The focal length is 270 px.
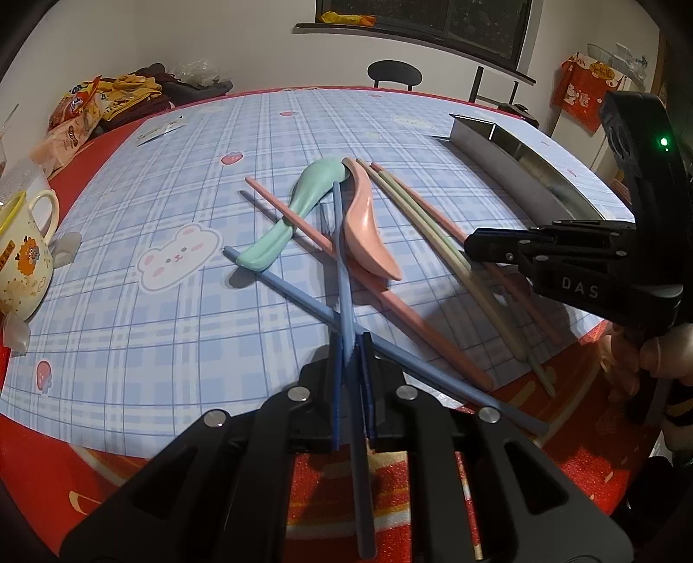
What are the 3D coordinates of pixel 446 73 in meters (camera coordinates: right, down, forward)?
(0.561, -1.142, 1.089)

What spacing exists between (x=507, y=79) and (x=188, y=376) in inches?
79.07

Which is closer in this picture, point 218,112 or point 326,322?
point 326,322

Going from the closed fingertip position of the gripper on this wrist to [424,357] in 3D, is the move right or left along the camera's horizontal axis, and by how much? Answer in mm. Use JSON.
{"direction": "right", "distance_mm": 41}

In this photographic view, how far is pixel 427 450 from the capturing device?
0.053 metres

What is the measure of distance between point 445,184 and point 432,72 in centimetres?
137.4

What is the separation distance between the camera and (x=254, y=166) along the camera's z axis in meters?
0.234

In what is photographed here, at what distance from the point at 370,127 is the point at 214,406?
13.87 inches

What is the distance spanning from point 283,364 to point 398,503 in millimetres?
87

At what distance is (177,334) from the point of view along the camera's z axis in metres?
0.124

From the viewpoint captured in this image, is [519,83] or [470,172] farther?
[519,83]

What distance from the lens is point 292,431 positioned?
64 mm

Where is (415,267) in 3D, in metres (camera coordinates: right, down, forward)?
(0.045, -0.007, 0.168)

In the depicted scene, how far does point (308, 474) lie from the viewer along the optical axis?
9.1 cm

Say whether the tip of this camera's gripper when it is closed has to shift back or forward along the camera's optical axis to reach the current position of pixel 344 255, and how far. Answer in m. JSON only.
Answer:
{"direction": "forward", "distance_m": 0.030}

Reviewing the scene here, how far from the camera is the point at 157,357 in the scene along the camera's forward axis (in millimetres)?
114

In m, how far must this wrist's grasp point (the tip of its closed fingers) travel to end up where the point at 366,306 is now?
0.027

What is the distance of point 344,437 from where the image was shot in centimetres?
10.3

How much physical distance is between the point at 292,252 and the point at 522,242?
0.463ft

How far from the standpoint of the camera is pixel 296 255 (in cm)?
16.6

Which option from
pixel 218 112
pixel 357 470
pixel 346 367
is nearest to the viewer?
pixel 357 470

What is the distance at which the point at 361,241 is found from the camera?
0.483 feet

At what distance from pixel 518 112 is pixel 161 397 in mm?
1673

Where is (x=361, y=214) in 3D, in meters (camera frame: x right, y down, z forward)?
(0.009, -0.040, 0.165)

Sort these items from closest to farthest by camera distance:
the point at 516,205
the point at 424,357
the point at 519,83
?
the point at 424,357
the point at 516,205
the point at 519,83

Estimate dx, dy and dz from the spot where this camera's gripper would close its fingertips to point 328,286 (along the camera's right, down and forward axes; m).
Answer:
(-0.010, -0.030, 0.023)

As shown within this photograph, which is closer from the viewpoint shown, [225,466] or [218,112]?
[225,466]
